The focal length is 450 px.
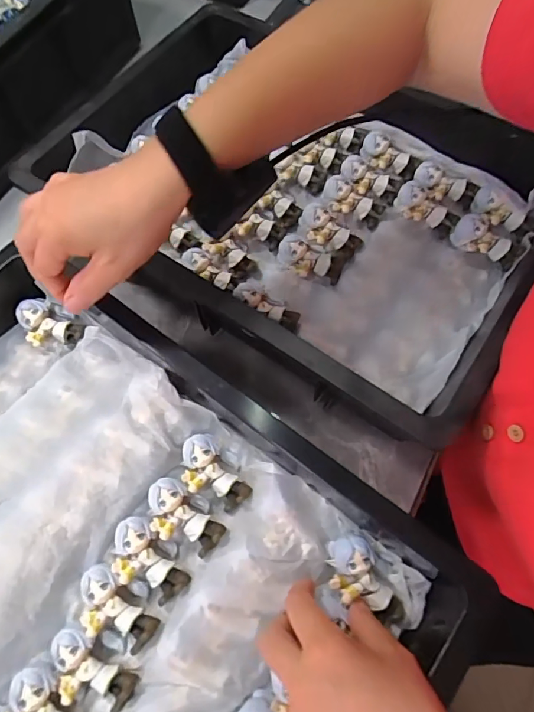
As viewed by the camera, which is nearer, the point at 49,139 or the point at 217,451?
the point at 217,451

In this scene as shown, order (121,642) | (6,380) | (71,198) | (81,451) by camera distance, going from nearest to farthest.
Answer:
(71,198) → (121,642) → (81,451) → (6,380)

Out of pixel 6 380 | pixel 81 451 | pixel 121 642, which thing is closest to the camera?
pixel 121 642

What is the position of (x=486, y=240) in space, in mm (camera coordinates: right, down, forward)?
(202, -106, 418)

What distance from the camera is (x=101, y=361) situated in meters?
0.403

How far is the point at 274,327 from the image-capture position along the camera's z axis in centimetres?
35.0

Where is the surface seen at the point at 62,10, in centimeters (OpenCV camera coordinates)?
(-21.3, -36.0, 47.2)

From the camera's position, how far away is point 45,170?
0.423 meters

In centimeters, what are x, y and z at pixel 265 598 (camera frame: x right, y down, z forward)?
(-0.1, 16.6, 31.0)

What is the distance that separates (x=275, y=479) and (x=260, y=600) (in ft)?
0.265

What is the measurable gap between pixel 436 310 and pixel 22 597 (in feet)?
1.275

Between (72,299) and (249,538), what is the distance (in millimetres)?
208

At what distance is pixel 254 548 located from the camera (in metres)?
0.317

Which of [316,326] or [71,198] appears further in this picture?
[316,326]

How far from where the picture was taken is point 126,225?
27.3 centimetres

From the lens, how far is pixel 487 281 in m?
0.420

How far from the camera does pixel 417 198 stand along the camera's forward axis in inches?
16.98

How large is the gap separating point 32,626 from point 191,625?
10.9 centimetres

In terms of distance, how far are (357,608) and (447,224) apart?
0.343 m

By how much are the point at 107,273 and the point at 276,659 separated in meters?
0.254

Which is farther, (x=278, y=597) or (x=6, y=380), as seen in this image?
(x=6, y=380)

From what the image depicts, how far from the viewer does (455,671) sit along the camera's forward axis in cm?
27.2

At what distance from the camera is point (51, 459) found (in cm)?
35.3
